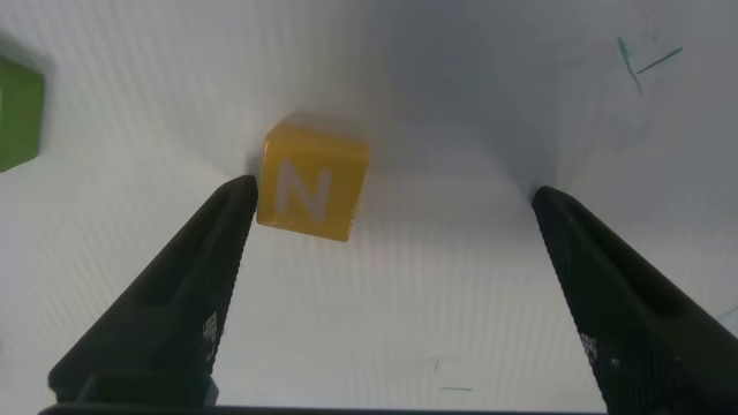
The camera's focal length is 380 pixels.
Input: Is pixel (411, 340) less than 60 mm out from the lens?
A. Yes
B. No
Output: B
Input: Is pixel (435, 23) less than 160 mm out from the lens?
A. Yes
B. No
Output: A
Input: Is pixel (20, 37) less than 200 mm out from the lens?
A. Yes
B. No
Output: A
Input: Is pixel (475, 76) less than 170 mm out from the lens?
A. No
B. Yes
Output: B
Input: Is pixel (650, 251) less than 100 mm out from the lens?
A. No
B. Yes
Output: A
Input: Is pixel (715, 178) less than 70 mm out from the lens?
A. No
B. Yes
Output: A
